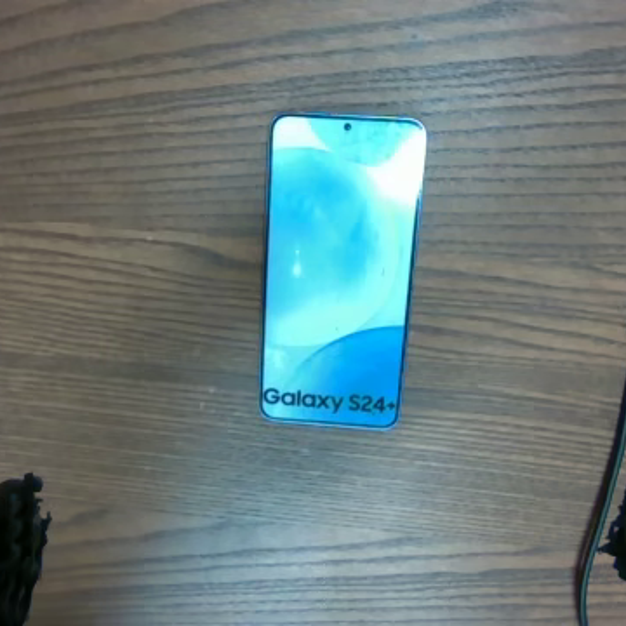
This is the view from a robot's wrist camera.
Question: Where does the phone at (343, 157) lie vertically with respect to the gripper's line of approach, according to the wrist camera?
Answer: Should be 2.0 centimeters up.

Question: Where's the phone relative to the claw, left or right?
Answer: Right, I think.

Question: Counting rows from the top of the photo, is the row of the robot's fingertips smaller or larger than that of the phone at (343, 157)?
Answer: The row number is larger for the robot's fingertips.

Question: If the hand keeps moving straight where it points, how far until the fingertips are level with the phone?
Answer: Around 20.6 centimeters to go.

